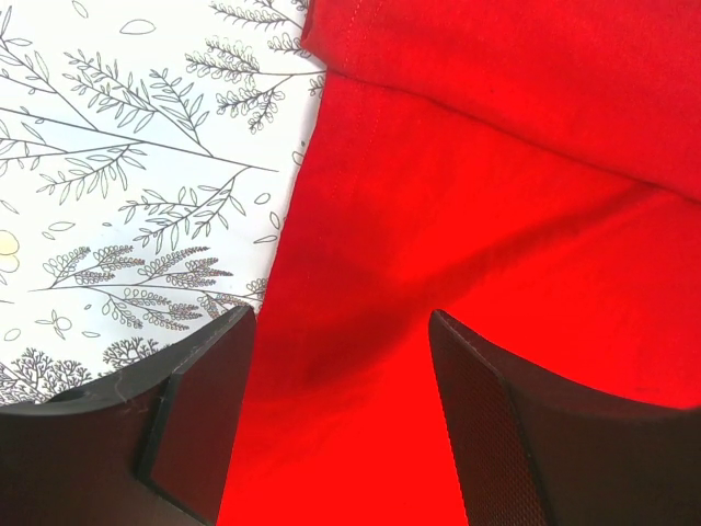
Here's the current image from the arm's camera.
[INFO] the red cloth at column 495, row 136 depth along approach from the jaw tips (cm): 6.7
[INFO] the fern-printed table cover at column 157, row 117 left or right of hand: left
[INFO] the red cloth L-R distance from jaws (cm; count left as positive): -6.2
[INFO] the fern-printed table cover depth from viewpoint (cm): 15.2
